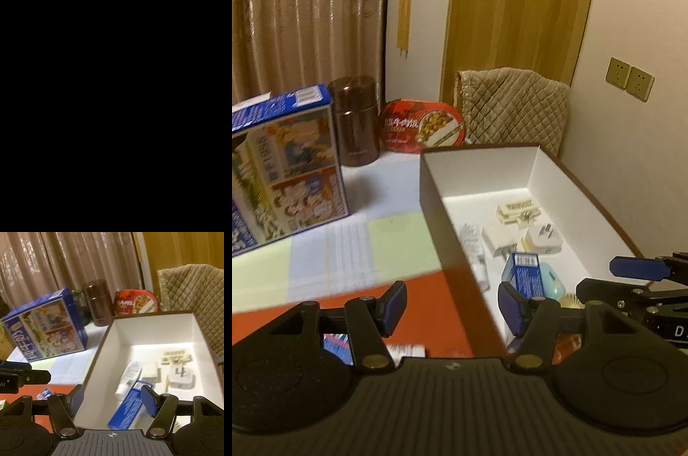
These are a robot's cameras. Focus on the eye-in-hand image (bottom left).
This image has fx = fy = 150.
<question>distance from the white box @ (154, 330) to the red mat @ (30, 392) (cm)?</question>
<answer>My estimate is 45.2 centimeters.</answer>
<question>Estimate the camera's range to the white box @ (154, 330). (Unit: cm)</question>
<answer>Roughly 45.4 centimeters.</answer>
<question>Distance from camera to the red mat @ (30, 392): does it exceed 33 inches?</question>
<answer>no</answer>
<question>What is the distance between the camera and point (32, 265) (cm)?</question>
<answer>It's about 138.8 centimeters away.</answer>
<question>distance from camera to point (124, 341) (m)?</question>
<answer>0.505 meters.</answer>
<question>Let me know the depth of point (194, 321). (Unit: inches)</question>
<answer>14.7 inches or so.</answer>
